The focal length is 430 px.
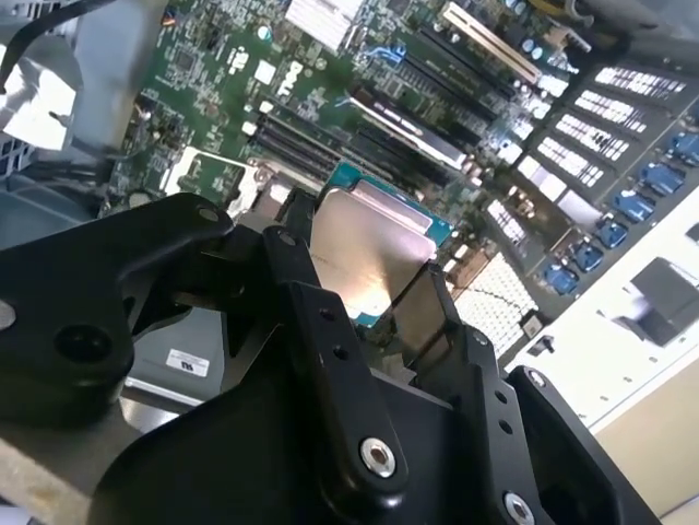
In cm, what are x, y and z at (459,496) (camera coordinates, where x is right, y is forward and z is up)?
(1.8, 7.1, -3.9)

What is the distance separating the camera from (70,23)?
1.021 feet

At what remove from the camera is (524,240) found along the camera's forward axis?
31.4 cm

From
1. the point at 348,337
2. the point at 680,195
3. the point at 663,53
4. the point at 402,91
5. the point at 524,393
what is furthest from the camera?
the point at 402,91

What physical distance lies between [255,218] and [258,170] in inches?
9.59

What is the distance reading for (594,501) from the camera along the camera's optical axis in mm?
84

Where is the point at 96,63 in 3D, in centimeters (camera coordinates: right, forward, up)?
(-19.3, 32.7, 15.1)

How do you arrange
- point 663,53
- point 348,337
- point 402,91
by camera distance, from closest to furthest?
point 348,337
point 663,53
point 402,91

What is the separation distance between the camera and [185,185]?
36.5 centimetres

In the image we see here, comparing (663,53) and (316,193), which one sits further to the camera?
(316,193)

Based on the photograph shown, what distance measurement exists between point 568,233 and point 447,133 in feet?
0.41

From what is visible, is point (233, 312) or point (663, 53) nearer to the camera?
point (233, 312)

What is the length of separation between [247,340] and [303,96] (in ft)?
0.90

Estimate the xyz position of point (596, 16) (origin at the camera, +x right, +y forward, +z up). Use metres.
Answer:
(0.154, 0.266, 0.152)

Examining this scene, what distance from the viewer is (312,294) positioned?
3.52 inches

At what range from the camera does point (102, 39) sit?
0.32m

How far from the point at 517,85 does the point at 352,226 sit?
25.6cm

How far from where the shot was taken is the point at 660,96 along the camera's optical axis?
25.8cm

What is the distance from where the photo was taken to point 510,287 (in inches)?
13.05

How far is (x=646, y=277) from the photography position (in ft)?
1.20

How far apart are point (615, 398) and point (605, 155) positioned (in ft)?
1.42

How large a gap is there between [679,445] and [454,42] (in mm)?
2587

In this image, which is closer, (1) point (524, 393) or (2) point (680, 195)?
(1) point (524, 393)
